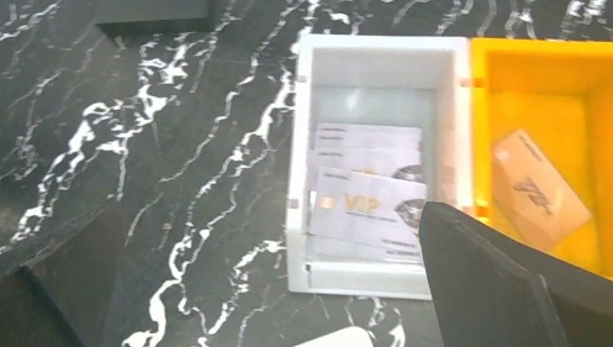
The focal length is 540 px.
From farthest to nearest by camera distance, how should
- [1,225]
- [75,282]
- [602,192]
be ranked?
[1,225] → [602,192] → [75,282]

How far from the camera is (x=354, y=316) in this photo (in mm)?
415

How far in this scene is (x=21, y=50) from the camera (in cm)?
47.6

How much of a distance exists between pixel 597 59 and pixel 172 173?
0.332 meters

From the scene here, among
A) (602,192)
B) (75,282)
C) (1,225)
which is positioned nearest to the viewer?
(75,282)

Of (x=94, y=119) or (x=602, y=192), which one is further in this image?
(x=94, y=119)

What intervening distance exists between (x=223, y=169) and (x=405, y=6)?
214 mm

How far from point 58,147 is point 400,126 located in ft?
0.964

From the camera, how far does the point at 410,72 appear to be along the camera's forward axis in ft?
1.365

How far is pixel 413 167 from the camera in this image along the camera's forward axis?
43.1 centimetres

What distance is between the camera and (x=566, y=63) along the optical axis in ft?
1.264

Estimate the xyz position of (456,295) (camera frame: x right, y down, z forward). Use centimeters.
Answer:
(3.4, 2.7, 12.3)

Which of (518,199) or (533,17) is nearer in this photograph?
(518,199)

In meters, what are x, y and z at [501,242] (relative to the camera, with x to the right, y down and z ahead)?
(0.039, 0.014, 0.110)

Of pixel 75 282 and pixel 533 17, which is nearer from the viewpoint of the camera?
pixel 75 282

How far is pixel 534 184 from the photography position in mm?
427

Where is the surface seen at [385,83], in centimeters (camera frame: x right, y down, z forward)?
(6.4, -7.4, 43.9)

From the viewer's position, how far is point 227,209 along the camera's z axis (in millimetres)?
437

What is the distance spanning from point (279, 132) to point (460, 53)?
0.158 metres

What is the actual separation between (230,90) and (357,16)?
130 millimetres

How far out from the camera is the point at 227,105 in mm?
457

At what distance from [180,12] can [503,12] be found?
0.281 metres

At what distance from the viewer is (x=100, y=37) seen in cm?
47.6
